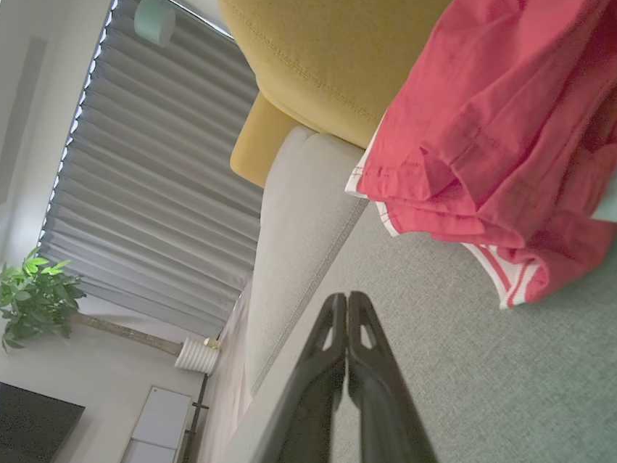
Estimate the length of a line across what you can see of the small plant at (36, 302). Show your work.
Actual span ≈ 65.2 cm
Opposite edges: (19, 267), (52, 335)
Span in pixels = sqrt((52 - 19)^2 + (335 - 267)^2) = 76 px
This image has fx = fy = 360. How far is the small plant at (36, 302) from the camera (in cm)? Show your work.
Distance from the camera = focal length * actual span / span in pixels = 360 * 65.2 / 76 = 308.8 cm
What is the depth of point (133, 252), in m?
3.797
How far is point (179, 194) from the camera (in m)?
3.636
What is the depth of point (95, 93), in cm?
317.5
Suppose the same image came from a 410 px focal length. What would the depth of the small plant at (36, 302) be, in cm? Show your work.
Distance from the camera = focal length * actual span / span in pixels = 410 * 65.2 / 76 = 351.7 cm
